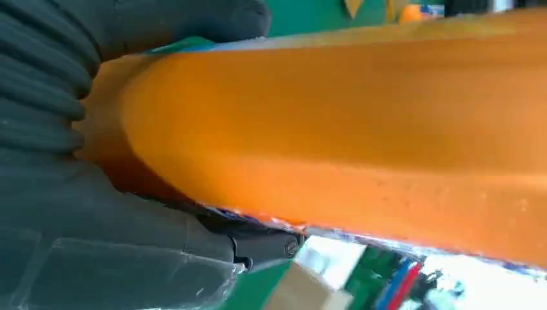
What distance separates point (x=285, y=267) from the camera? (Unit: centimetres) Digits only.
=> 59.0
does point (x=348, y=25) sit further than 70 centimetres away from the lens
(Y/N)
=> N.
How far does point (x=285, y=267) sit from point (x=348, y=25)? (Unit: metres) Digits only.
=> 0.473
